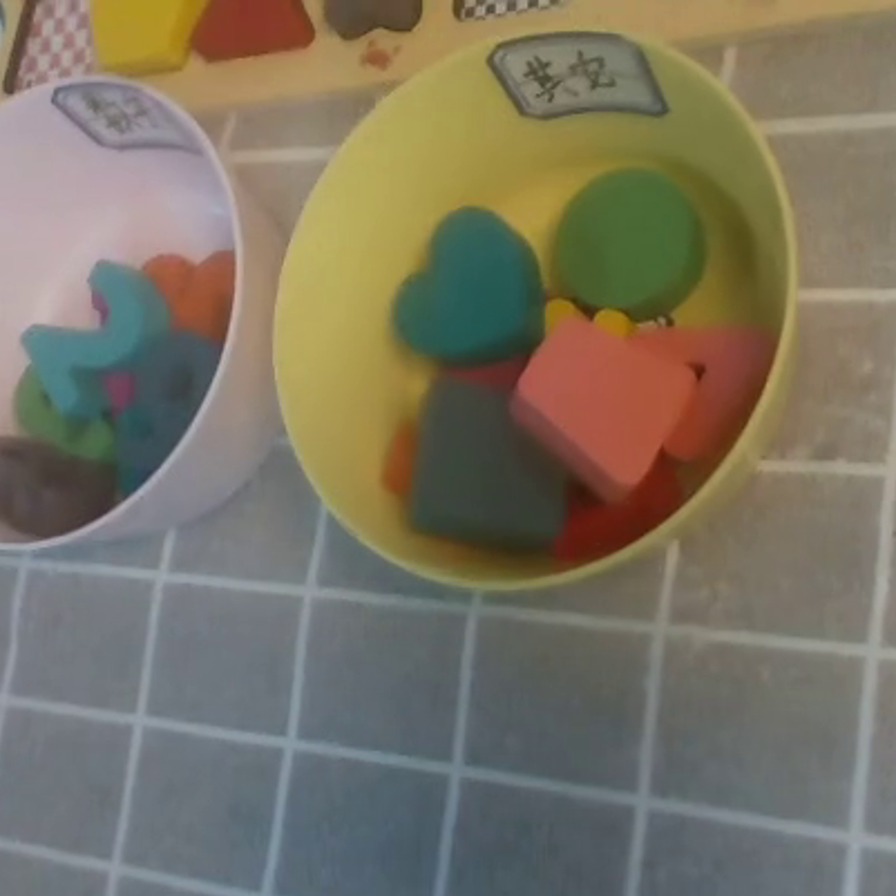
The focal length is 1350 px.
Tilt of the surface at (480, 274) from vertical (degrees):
89 degrees
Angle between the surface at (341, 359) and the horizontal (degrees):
76 degrees
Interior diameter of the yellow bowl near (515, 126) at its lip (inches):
4.6 inches
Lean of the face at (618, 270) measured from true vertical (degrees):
88 degrees
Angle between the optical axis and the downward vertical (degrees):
32 degrees
